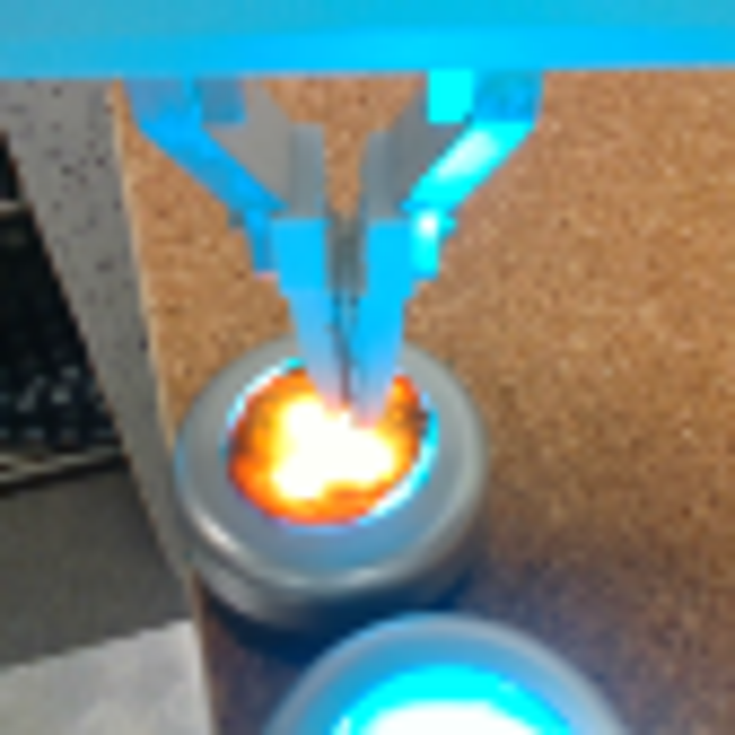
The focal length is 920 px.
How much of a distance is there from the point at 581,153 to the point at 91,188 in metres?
0.802

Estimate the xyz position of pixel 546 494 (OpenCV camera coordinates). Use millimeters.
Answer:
(42, 31, 228)

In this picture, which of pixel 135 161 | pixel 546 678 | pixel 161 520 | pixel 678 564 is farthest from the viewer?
pixel 161 520

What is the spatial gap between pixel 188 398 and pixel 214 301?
0.118 feet

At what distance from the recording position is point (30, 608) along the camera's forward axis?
1565mm

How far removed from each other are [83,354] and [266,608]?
1682mm

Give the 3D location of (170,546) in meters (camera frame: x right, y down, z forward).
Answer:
(-0.332, 0.288, 1.492)

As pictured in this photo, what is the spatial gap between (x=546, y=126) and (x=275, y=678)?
21.2cm

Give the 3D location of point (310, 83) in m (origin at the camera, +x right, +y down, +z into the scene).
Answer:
(-0.024, -0.106, 0.341)

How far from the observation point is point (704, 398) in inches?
9.67

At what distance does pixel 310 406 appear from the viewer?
0.633 ft

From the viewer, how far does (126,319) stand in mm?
1137

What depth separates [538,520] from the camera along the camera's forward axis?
22.3 cm

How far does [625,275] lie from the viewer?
0.275 metres

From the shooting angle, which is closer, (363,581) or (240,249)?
(363,581)

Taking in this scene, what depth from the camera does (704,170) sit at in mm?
305

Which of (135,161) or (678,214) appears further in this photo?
(135,161)

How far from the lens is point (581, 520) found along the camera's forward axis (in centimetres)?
22.3

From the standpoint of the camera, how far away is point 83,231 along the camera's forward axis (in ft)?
3.404

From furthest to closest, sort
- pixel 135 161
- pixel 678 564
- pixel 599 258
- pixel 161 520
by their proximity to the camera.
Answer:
pixel 161 520
pixel 135 161
pixel 599 258
pixel 678 564

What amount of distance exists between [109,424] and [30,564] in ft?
0.929

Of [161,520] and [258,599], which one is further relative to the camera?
[161,520]

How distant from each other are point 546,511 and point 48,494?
163.6 centimetres
